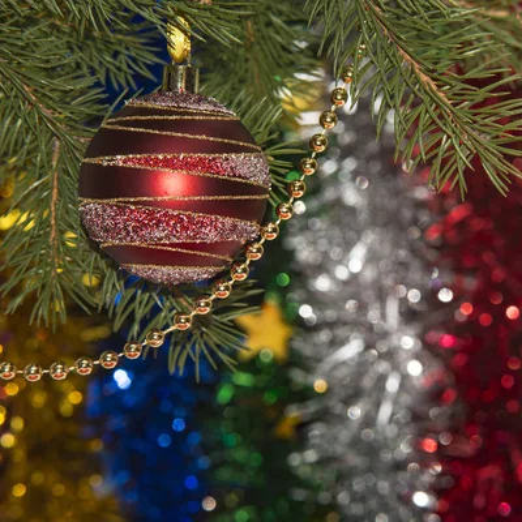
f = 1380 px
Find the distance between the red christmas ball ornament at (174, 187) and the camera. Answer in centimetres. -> approx. 48.6 centimetres
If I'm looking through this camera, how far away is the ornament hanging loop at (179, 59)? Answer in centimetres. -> approx. 53.6 centimetres
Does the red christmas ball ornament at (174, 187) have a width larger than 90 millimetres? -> no
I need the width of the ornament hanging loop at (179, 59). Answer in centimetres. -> approx. 0.9 centimetres
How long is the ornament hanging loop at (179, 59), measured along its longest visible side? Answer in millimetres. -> approx. 29 millimetres
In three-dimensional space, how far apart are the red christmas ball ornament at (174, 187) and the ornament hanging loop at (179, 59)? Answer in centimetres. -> approx. 7.3 centimetres
